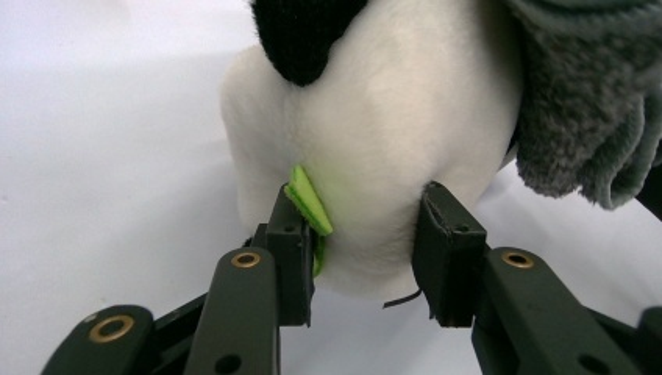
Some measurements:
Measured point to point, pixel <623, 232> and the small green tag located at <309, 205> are 433 millimeters apart.
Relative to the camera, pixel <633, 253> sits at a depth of 348 millimeters.
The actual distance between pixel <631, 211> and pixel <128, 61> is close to 541 millimeters.
